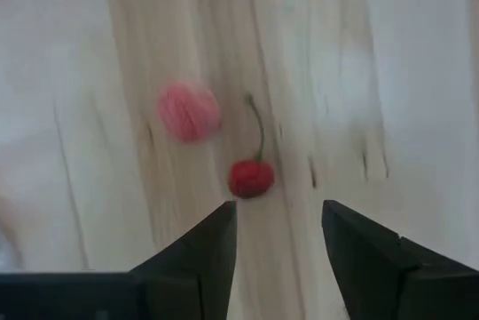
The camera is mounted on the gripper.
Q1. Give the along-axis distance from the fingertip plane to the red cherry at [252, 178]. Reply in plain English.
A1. It's 33 mm.

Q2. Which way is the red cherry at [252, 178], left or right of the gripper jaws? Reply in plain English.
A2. Looks like left.

